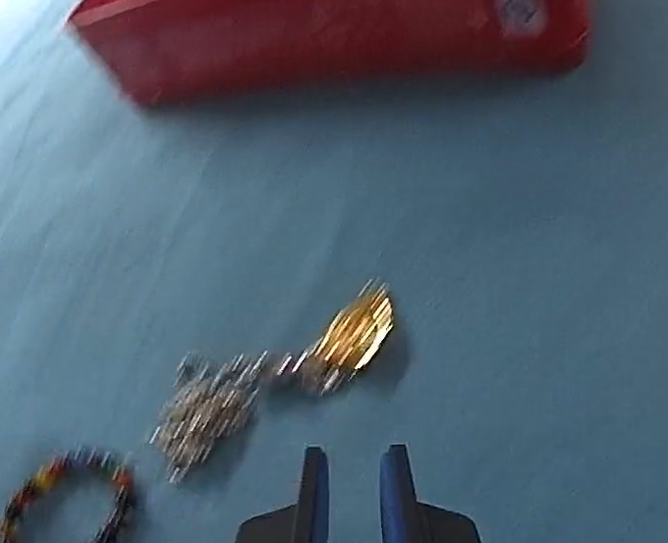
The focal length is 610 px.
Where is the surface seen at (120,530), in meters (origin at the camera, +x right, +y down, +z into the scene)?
(-0.075, 0.089, 0.187)

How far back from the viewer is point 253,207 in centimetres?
24.4

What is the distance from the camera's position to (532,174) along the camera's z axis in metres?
0.200

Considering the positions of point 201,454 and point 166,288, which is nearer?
point 201,454

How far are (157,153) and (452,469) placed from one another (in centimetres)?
21.3

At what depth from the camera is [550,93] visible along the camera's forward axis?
0.708 ft

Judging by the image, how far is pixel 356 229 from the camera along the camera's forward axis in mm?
217

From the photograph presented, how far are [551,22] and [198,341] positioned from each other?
0.178 m

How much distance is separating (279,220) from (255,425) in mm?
82

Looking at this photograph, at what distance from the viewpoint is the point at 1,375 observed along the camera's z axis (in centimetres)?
25.8

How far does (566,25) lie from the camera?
0.203 meters

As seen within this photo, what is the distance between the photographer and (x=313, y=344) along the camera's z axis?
0.199 metres

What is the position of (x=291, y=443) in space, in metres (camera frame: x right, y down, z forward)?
(-0.014, 0.054, 0.184)

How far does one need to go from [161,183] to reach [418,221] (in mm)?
133

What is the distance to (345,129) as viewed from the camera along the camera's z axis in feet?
0.811

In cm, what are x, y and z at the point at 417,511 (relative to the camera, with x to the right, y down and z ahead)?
(1.4, 4.0, 9.5)

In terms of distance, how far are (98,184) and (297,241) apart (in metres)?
0.139

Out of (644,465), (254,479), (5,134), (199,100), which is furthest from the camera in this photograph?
(5,134)

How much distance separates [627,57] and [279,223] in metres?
0.156

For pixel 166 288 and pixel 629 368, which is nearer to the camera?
pixel 629 368

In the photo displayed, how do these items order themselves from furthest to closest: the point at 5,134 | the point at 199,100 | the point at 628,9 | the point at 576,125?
the point at 5,134
the point at 199,100
the point at 628,9
the point at 576,125

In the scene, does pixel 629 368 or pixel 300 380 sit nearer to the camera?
pixel 629 368

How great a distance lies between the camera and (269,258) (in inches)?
8.90
